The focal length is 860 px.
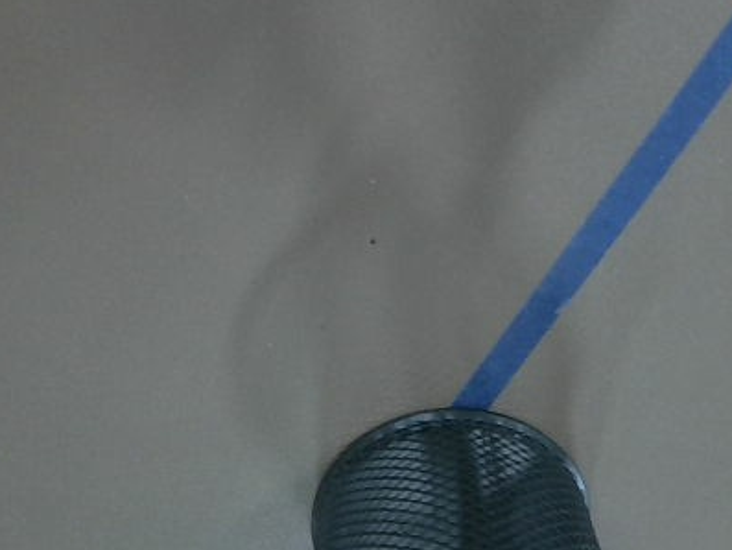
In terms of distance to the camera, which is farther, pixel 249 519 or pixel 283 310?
pixel 249 519

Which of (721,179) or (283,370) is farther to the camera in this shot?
(283,370)

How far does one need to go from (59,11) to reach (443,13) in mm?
85

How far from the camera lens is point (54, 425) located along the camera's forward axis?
0.798 ft

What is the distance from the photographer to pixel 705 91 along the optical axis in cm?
19.9

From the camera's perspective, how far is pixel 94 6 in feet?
0.648

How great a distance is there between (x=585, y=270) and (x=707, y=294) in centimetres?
3.4

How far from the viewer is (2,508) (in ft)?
0.837

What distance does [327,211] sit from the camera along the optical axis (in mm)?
215

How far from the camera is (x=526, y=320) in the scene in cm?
22.5

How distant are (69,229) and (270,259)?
4.9 cm

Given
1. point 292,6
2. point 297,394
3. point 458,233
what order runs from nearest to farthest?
point 292,6, point 458,233, point 297,394

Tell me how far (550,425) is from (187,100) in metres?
0.129

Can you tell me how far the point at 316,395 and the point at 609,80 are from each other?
0.371 ft

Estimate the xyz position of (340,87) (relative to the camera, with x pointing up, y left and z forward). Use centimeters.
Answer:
(4.4, 0.6, 20.2)

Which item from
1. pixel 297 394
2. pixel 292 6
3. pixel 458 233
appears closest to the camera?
pixel 292 6

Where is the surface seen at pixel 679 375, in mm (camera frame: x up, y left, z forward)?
(-28, -87, 230)

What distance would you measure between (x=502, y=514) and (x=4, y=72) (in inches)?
6.07

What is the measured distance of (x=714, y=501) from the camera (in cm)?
24.7

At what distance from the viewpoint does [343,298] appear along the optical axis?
0.224 metres

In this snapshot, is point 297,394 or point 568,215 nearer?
point 568,215

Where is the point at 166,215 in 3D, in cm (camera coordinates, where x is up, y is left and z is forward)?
(1.5, 4.9, 21.7)

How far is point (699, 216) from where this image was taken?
21.2 centimetres
